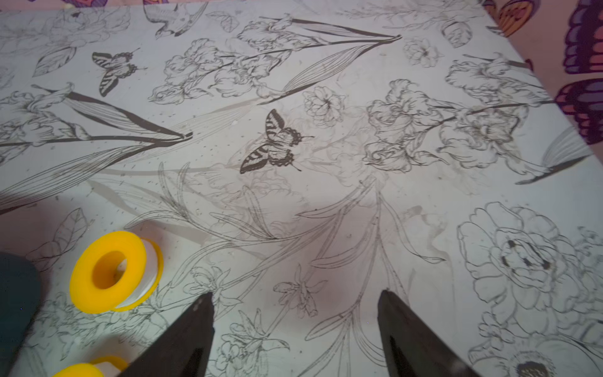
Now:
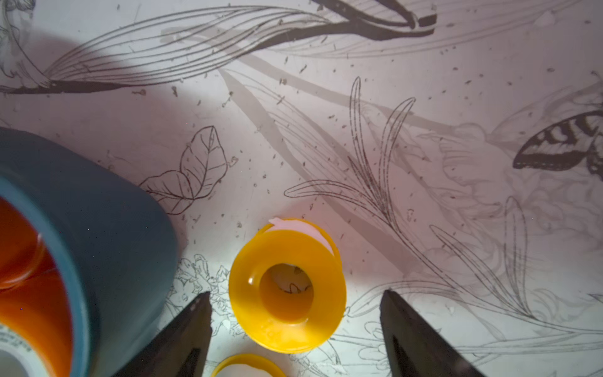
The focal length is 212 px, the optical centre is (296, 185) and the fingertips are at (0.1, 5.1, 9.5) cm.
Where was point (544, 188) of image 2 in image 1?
[256, 177]
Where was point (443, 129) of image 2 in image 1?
[205, 169]
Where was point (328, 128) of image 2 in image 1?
[148, 187]
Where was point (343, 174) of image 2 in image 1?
[158, 205]
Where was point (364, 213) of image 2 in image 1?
[172, 220]
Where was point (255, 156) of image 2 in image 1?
[105, 214]
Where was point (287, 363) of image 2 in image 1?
[127, 350]
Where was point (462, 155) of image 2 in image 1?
[216, 176]
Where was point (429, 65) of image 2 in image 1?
[193, 148]
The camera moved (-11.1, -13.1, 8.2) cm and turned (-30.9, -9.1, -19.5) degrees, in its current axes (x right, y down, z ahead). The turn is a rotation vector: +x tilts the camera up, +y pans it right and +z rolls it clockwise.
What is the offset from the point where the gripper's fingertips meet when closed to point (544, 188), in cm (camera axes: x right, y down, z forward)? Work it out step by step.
In image 1: (256, 177)
Lens distortion: small
Without the rotation = (256, 177) rotated by (30.9, 9.1, 19.5) degrees = (314, 40)
Disparity in x = 314 − 544 = -230 px
Pixels from centre = 314 − 296 = 18 px
Depth = (focal length × move right − pixels from centre × move ahead) / disparity = (212 × (-11.1) − 18 × 8.2) / (-230) = (-2353.2 − 147.6) / (-230) = -2500.8 / (-230) = 10.9 cm
Right of the camera = (x − centre x) × depth / focal length = (544 − 296) × 10.9 / 212 = 12.8 cm
Down from the camera = (y − centre y) × depth / focal length = (188 − 185) × 10.9 / 212 = 0.2 cm
Offset = (right, down, depth) − fingertips = (12.8, 0.2, 10.9) − (0.1, 5.1, 9.5) = (12.7, -4.9, 1.4) cm
If I closed now, would that point be between the fingertips? no
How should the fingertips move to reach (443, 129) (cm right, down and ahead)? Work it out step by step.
In image 1: (205, 169)
Lens distortion: small
Without the rotation = (205, 169) rotated by (30.9, 9.1, 19.5) degrees = (260, 10)
Disparity in x = 260 − 443 = -183 px
Pixels from centre = 260 − 296 = -36 px
Depth = (focal length × move right − pixels from centre × move ahead) / disparity = (212 × (-11.1) − (-36) × 8.2) / (-183) = (-2353.2 − (-295.2)) / (-183) = -2058 / (-183) = 11.2 cm
Right of the camera ≈ 7.8 cm
Down from the camera ≈ -2.8 cm
Offset = (right, down, depth) − fingertips = (7.8, -2.8, 11.2) − (0.1, 5.1, 9.5) = (7.7, -7.9, 1.7) cm
If I closed now, would that point be between the fingertips? no
